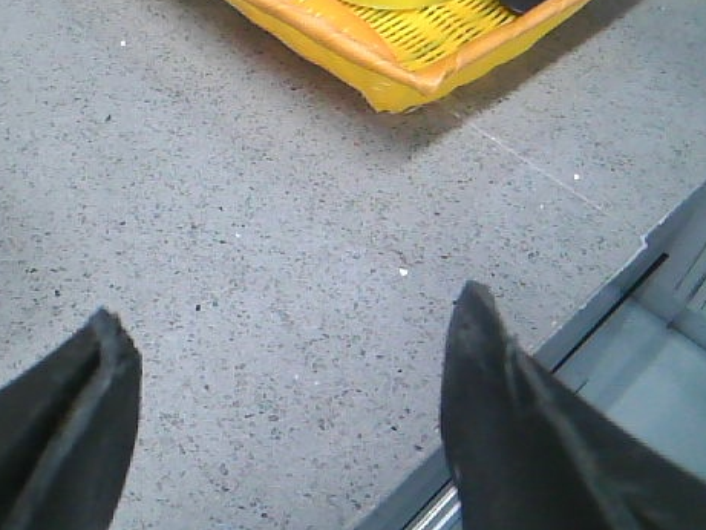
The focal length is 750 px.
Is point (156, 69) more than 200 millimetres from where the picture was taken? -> Yep
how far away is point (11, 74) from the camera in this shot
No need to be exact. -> Approximately 414 millimetres
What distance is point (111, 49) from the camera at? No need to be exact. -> Approximately 436 millimetres
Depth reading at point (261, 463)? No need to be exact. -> Approximately 289 millimetres
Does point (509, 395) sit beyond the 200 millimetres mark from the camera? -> Nope
